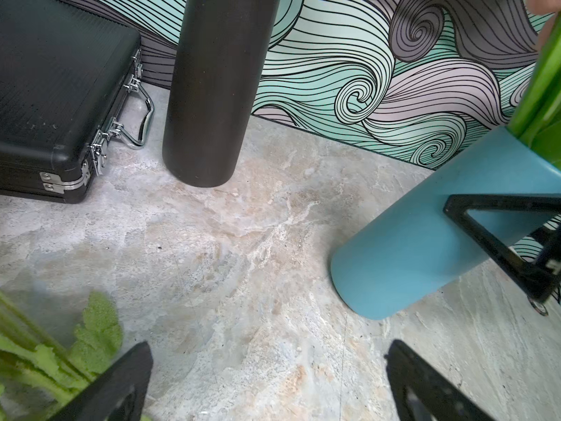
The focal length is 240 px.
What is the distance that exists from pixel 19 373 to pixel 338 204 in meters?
0.41

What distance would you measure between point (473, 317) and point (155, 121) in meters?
0.60

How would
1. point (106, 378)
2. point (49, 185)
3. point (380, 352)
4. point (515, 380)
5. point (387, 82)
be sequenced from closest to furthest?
point (106, 378) → point (49, 185) → point (380, 352) → point (515, 380) → point (387, 82)

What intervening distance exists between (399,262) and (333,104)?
1.395 ft

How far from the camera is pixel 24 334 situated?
0.490 ft

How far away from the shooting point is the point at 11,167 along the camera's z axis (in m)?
0.19

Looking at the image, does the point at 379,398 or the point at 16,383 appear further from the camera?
the point at 379,398

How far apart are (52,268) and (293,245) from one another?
0.26 m

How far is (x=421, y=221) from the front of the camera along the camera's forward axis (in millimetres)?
225

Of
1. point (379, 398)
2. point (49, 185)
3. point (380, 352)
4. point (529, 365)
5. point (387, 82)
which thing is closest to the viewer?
point (49, 185)

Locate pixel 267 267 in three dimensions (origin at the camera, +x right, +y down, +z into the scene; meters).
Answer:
(-0.017, 0.068, 0.294)

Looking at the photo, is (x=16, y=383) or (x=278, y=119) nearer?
(x=16, y=383)

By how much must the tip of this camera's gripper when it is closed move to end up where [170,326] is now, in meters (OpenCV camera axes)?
(-0.098, 0.049, 0.119)

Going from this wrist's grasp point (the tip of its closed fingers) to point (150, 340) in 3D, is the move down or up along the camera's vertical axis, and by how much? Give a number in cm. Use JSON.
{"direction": "down", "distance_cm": 5.5}

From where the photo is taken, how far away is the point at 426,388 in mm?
72

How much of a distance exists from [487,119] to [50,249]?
0.95m

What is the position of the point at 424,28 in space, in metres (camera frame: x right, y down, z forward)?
(0.281, -0.334, 0.484)

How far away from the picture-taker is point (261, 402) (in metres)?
0.21

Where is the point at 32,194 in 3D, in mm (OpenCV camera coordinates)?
(-241, -14, 216)

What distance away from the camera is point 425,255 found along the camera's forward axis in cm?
22.7

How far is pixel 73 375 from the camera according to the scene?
15.2 cm

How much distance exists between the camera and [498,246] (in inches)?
7.08

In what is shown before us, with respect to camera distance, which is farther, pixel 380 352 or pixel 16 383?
pixel 380 352

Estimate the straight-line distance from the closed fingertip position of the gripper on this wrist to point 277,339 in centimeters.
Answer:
17.1

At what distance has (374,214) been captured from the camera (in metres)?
0.46

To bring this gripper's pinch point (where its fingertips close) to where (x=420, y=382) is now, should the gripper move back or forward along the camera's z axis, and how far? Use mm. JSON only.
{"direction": "back", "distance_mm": 21}

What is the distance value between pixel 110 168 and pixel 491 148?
38.4 centimetres
